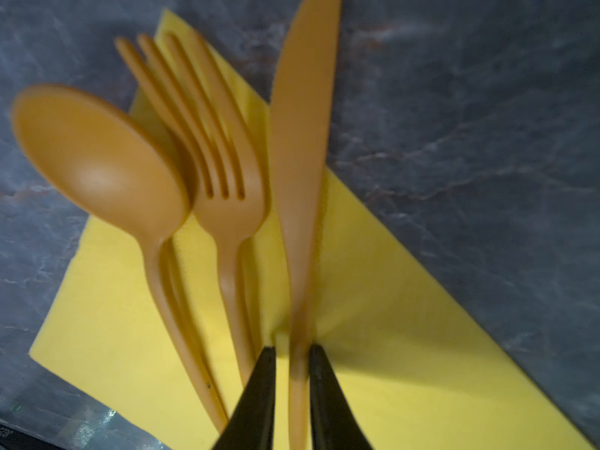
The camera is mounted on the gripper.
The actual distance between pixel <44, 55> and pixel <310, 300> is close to 10 cm.
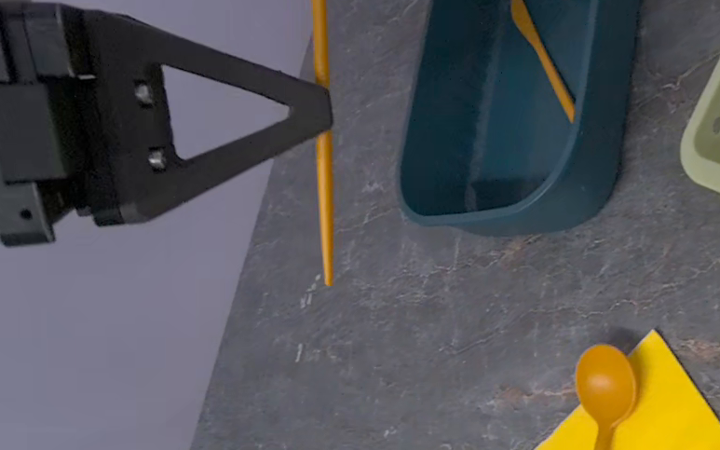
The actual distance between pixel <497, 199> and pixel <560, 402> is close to 16 cm.
